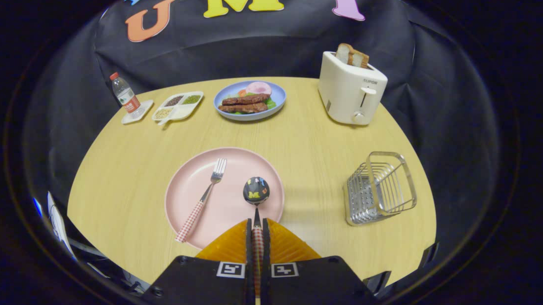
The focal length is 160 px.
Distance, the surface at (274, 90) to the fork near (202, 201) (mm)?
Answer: ~414 mm.
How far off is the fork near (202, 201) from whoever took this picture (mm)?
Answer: ~239 mm.
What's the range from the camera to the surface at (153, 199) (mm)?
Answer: ~245 mm.
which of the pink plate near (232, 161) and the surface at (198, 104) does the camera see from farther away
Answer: The surface at (198, 104).
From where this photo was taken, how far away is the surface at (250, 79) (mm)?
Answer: ~568 mm.
